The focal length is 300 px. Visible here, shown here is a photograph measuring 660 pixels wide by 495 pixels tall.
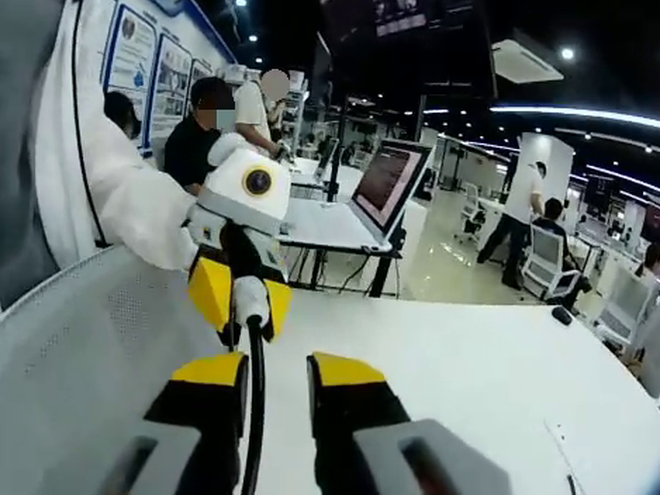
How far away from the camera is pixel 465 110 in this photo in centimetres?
492.2

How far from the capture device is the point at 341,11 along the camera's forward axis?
681mm

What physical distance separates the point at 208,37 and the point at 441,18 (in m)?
3.89

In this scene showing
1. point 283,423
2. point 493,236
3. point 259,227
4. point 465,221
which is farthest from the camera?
point 465,221

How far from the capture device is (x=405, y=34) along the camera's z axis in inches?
20.92

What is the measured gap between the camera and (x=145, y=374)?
246 mm

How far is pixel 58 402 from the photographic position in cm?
13.1

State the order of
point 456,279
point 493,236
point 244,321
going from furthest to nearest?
point 493,236 → point 456,279 → point 244,321

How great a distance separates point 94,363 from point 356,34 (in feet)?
2.98

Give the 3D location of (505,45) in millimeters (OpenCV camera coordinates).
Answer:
(1914, -1948, 2099)

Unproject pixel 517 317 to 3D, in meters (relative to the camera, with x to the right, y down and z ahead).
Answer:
(0.596, 0.226, 0.782)

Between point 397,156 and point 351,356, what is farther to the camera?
point 397,156

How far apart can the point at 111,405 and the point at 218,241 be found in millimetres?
193

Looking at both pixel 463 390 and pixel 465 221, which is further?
pixel 465 221

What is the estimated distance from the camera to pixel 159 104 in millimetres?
2231

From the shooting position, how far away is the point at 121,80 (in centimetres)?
148.5

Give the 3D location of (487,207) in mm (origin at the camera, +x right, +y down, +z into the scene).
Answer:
(2331, -529, 3881)

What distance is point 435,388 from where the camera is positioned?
470 mm

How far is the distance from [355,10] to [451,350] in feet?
2.93

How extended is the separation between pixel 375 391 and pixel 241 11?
14.608 feet

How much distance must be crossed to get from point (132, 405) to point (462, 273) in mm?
3500

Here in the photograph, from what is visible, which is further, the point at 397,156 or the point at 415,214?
the point at 415,214

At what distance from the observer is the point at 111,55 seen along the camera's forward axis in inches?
49.55
